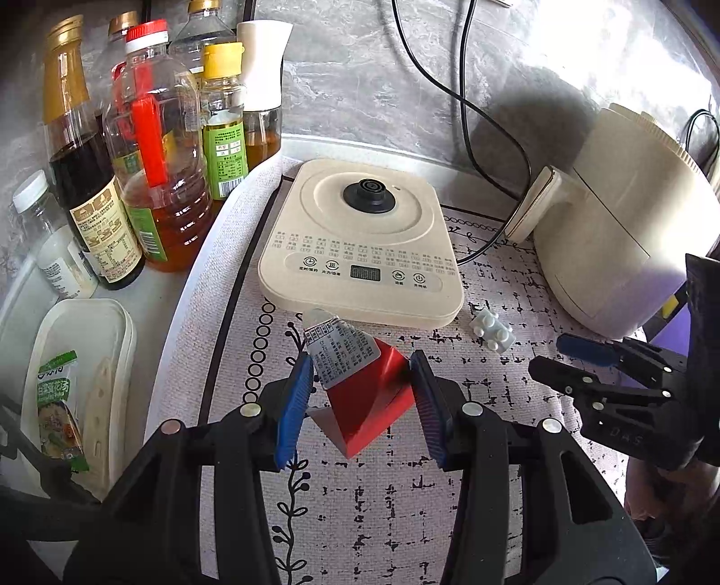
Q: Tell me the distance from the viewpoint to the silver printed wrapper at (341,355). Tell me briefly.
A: Roughly 11.3 centimetres from the viewpoint.
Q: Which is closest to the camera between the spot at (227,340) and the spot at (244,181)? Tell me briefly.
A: The spot at (227,340), by the look of it.
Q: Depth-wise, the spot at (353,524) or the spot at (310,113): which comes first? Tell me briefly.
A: It's the spot at (353,524).
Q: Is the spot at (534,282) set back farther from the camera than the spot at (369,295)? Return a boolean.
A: True
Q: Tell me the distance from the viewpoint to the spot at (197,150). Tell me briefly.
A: 17.2 centimetres or so.
